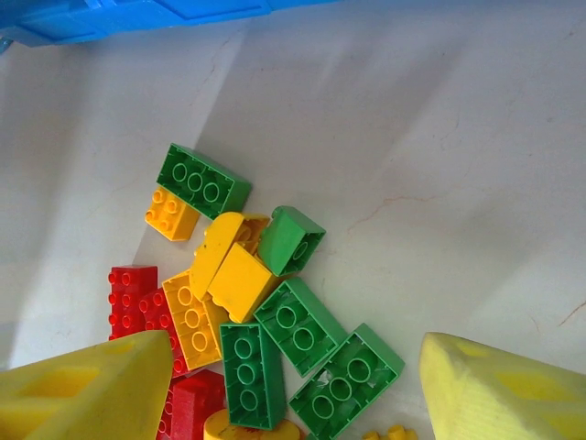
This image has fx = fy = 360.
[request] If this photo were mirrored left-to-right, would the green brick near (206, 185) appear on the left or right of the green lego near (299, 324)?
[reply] right
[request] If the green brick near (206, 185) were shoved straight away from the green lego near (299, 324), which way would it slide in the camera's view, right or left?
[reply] left
